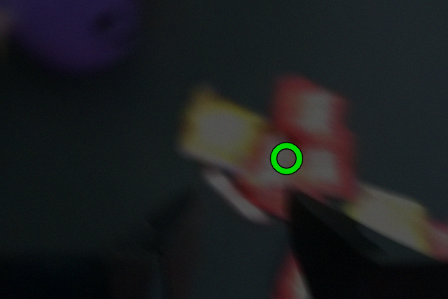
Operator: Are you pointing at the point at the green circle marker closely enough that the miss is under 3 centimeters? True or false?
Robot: false
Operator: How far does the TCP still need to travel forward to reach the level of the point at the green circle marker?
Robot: approximately 16.5 centimeters
